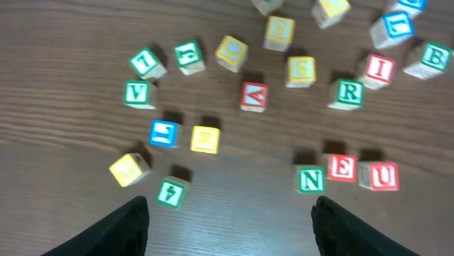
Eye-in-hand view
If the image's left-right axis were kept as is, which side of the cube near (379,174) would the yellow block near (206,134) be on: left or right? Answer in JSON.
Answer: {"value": "left"}
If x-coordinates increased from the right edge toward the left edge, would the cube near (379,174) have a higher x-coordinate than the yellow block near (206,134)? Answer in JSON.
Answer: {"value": "no"}
